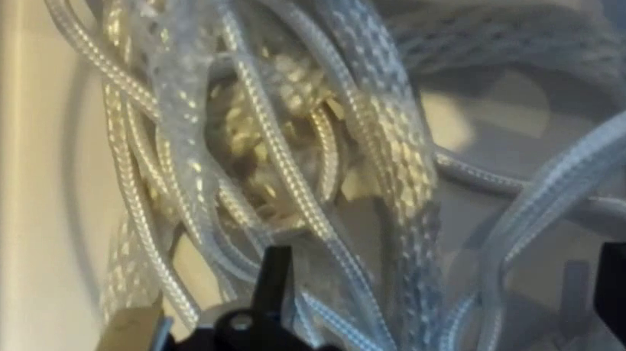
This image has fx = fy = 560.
the point at (50, 2) depth: 18.1 cm.
measured distance the point at (521, 339) to the point at (50, 2): 18.3 cm.
distance camera to the point at (462, 157): 17.7 cm.
the point at (163, 81)–the point at (462, 157) distance: 9.3 cm.
shallower of the point at (5, 127) and the point at (529, 91): The point at (529, 91).
camera-to-point at (163, 81) distance: 16.5 cm.
depth of the point at (521, 339): 17.8 cm.
